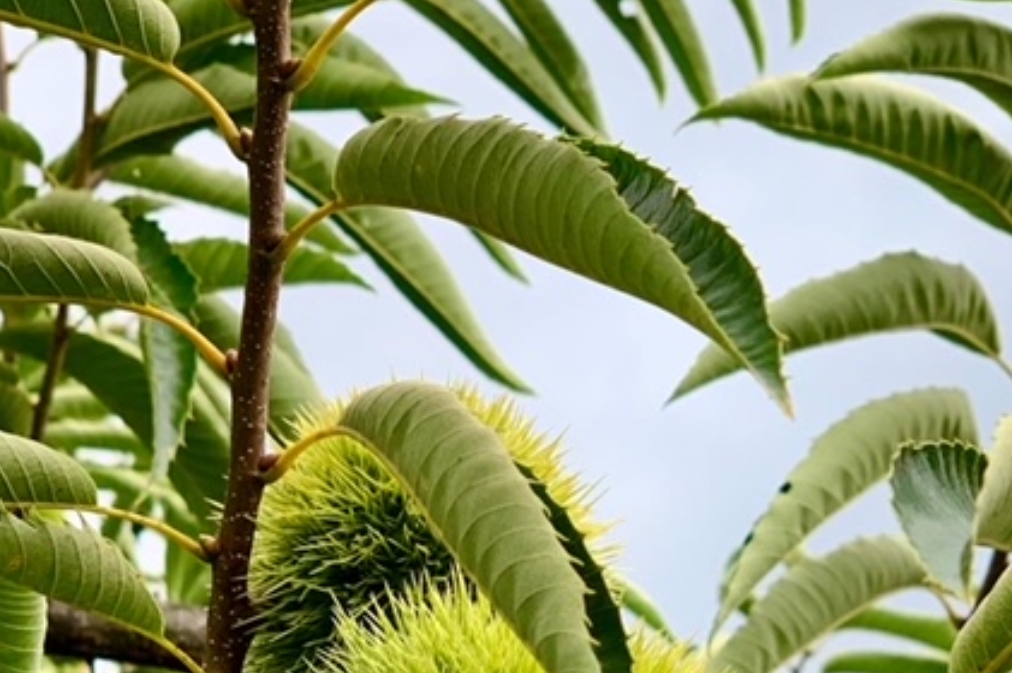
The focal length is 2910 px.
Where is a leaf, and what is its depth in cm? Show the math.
Position in the image: (573, 219)
Opposite edges: (361, 133), (765, 311)
Size in the image = sqrt((765 - 361)**2 + (311 - 133)**2) = 441 px
Physical size ~ 6.7 cm
Distance from the camera = focal length * physical size / size in the image = 2910 * 6.7 / 441 = 44.2 cm
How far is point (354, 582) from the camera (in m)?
0.579
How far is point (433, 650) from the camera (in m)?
0.535
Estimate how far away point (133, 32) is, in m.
0.500
